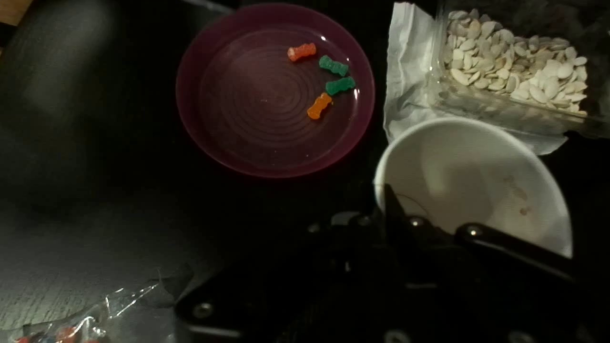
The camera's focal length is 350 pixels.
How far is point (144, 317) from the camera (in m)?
0.27
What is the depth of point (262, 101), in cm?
34.1
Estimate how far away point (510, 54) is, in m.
0.35
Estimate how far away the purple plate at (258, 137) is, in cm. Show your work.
Actual span: about 18.7 cm
Edges: (175, 94), (375, 87)
Span in pixels = sqrt((375 - 175)^2 + (94 - 87)^2) = 200 px
Depth = focal length * actual span / span in pixels = 350 * 18.7 / 200 = 32.7 cm
